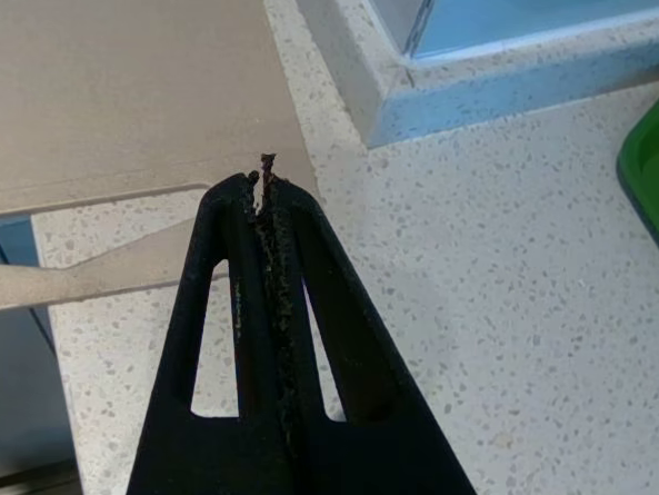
| lens-to-spot at pixel (399, 98) distance | 0.338 m |
| the spot at pixel (637, 465) z-depth | 0.320 m |
| the spot at pixel (169, 171) range from camera | 0.339 m |
| camera range to the spot at pixel (460, 402) | 0.318 m |
